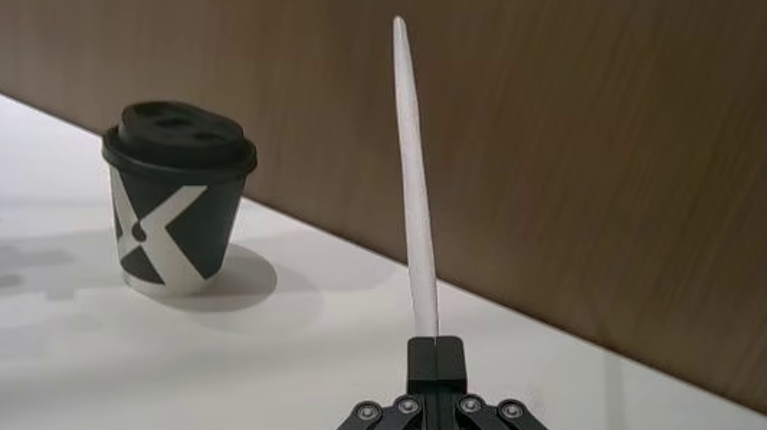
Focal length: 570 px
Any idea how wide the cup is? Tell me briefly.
Looks like 75 millimeters.
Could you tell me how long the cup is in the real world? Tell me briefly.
I make the cup about 122 millimeters.
